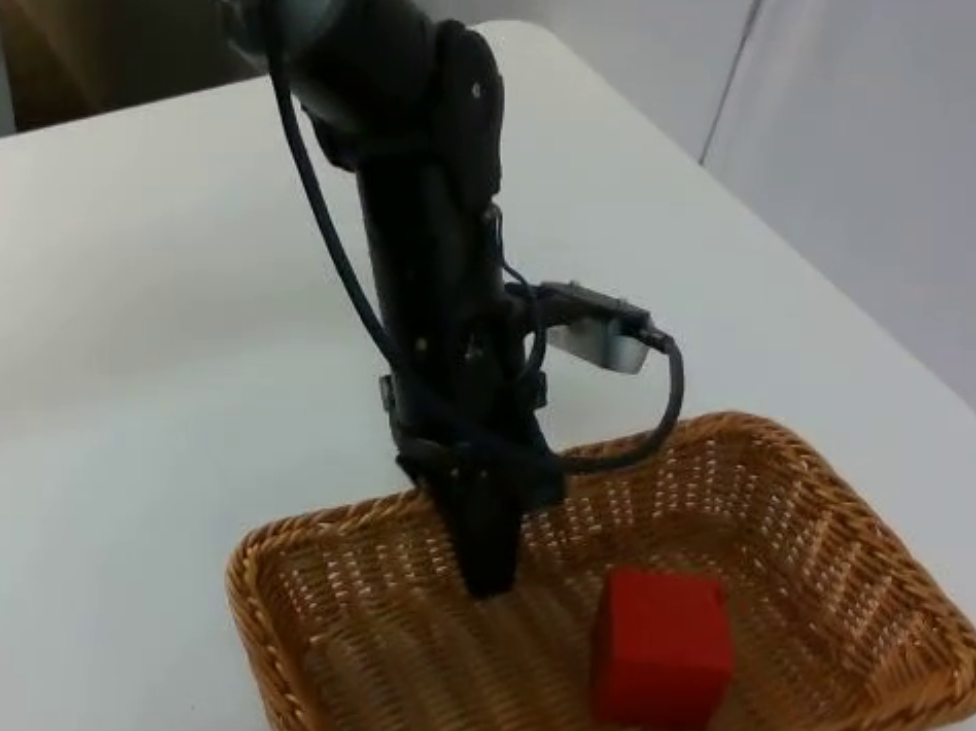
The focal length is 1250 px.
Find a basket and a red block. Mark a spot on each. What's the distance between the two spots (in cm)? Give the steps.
Basket: at (414, 682), depth ≈ 58.9 cm
Red block: at (661, 662), depth ≈ 54.0 cm
Gap across the image ≈ 10.4 cm
Depth gap = 58.9 - 54.0 = 4.9 cm
Total distance = √(gap across the image² + depth gap²) = √(10.4² + 4.9²) = 11.5 cm
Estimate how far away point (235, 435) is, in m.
0.692
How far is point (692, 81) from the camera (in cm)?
86.2
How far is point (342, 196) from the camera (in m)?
0.830
